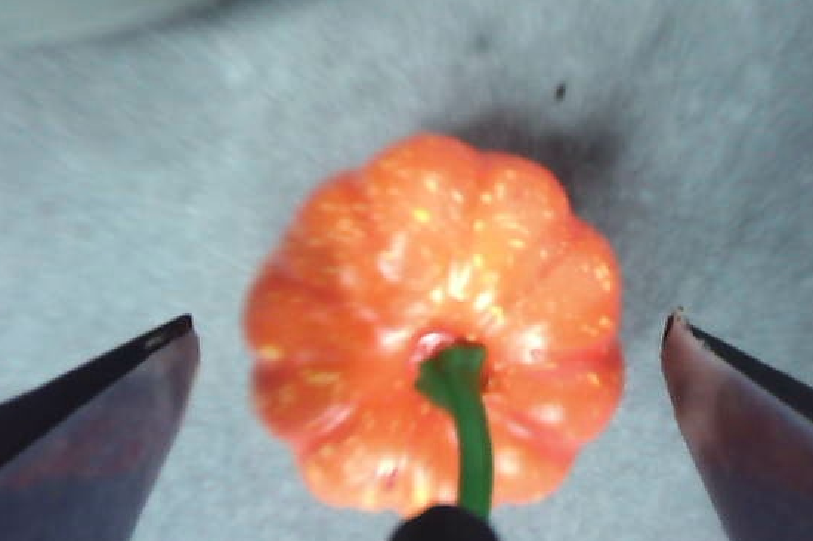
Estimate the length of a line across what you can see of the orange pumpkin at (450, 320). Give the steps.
True size: about 7.5 cm
Opposite edges: (248, 344), (620, 301)
Size in the image = sqrt((620 - 248)^2 + (344 - 301)^2) = 374 px
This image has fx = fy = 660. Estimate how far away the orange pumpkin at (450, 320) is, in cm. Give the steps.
Distance = focal length * true size / size in the image = 660 * 7.5 / 374 = 13.2 cm
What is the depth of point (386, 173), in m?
0.135
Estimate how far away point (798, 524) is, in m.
0.093
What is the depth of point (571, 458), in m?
0.132
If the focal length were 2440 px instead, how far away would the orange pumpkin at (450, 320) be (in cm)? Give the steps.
Distance = focal length * true size / size in the image = 2440 * 7.5 / 374 = 48.9 cm
